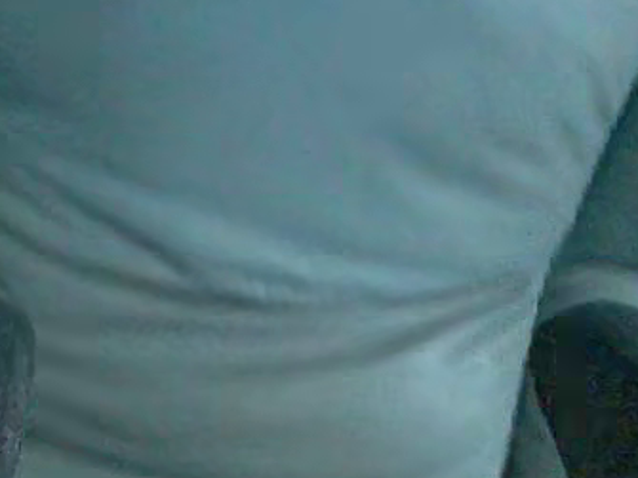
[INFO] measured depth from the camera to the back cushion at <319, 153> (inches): 21
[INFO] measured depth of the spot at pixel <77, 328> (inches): 21
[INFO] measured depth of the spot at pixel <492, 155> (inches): 22
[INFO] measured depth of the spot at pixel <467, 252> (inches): 23
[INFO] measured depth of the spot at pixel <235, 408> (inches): 21
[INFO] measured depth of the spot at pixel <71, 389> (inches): 21
